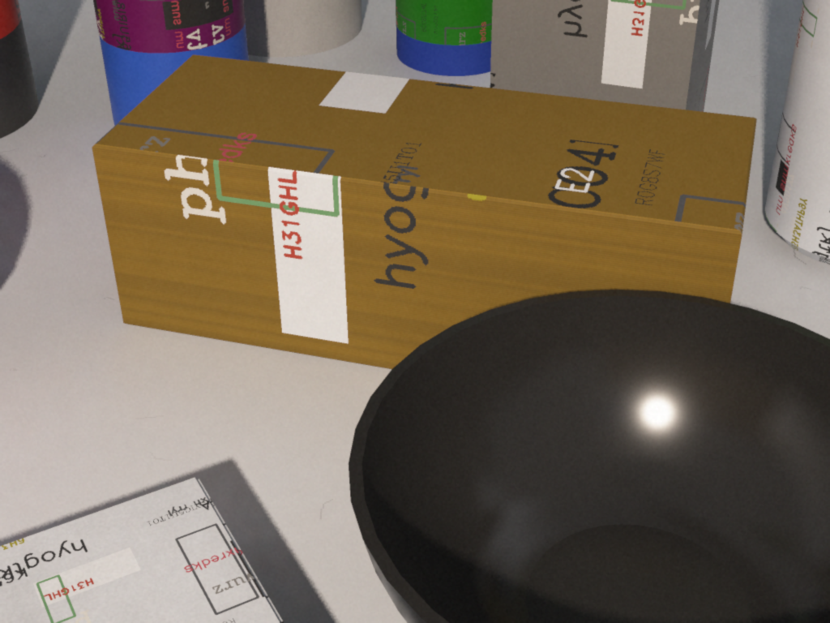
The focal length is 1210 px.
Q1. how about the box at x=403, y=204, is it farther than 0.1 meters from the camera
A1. yep

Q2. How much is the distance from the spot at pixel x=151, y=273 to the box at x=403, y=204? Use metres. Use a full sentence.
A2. The Euclidean distance from the spot at pixel x=151, y=273 to the box at x=403, y=204 measures 0.091 meters.

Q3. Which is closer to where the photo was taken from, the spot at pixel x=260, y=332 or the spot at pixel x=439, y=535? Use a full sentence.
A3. Measured from the camera, the closer of the spot at pixel x=260, y=332 and the spot at pixel x=439, y=535 is the spot at pixel x=439, y=535.

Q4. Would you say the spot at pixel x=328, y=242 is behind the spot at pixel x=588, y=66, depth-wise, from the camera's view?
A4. nope

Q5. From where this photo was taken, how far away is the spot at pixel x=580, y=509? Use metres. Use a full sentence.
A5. In camera coordinates, the spot at pixel x=580, y=509 has a depth of 0.315 meters.

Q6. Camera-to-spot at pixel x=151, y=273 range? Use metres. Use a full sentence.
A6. Measured from the camera, the spot at pixel x=151, y=273 is 0.378 meters away.

